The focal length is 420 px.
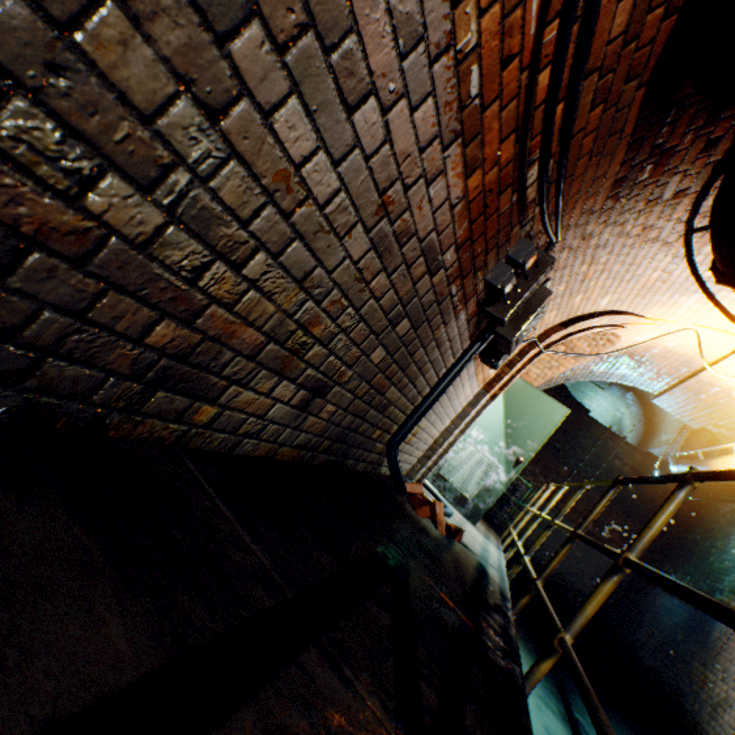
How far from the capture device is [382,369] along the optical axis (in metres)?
2.23

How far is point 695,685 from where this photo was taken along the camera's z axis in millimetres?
6532

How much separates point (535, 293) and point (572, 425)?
10669 mm

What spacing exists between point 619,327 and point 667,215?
223 centimetres

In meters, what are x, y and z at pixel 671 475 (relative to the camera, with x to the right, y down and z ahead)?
(1.54, 0.54, 2.18)

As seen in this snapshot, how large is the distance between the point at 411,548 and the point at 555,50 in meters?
2.37

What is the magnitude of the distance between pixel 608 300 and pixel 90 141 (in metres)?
5.04

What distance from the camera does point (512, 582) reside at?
419 inches

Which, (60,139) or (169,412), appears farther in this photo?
(169,412)

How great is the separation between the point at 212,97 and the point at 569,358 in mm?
6726

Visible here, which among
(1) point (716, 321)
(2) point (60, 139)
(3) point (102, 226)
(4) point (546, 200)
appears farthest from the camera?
(1) point (716, 321)

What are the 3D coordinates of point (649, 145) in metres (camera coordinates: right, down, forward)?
(1.61, -1.27, 2.36)

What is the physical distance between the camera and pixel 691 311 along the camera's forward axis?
4.89m

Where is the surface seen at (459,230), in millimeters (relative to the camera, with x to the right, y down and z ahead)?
(402, -603, 1819)

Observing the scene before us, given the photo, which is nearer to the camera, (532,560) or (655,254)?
(655,254)

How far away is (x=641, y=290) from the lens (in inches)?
177

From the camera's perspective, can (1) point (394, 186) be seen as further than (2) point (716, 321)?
No

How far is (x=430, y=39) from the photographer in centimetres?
101

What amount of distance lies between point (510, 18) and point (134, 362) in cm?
139

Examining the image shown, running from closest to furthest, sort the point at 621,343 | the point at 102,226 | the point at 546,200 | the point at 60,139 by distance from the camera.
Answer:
the point at 60,139 → the point at 102,226 → the point at 546,200 → the point at 621,343

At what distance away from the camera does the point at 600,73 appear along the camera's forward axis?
1.67m

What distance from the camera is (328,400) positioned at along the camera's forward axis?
1.98 meters

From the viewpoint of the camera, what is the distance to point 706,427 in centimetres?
749
